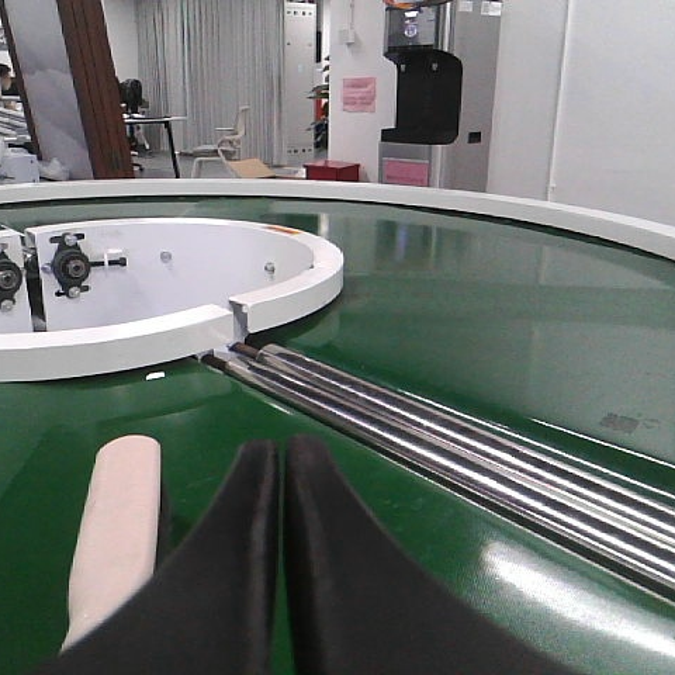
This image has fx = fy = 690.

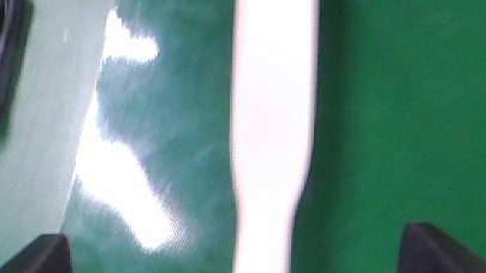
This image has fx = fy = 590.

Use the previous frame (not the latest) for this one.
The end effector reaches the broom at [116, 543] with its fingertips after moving 0.071 metres to the left, 0.139 metres down and 0.157 metres forward.
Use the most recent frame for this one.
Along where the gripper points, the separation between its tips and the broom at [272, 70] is 0.166 metres.
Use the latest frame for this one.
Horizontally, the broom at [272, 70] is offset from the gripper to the right.
